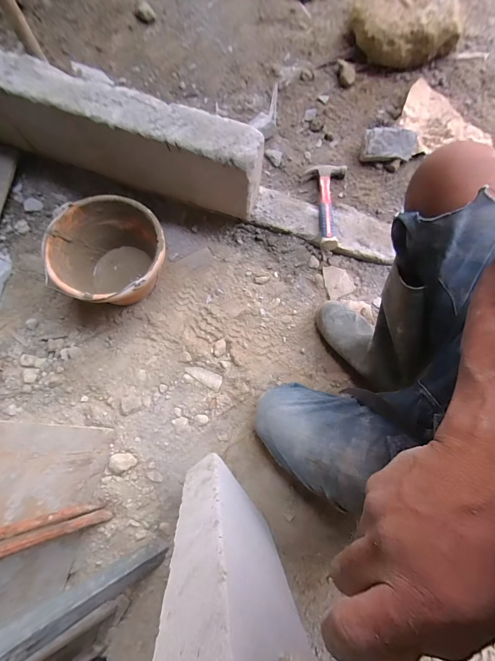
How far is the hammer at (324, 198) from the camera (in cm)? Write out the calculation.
Edge pixels: (341, 165), (326, 240)
True span parallel to the image plane ≈ 20.9 cm
Span in pixels = √((341 - 326)² + (240 - 165)²) = 76 px
Focal length ≈ 310 px
Depth = focal length · true span / span in pixels = 310 · 20.9 / 76 = 85.2 cm
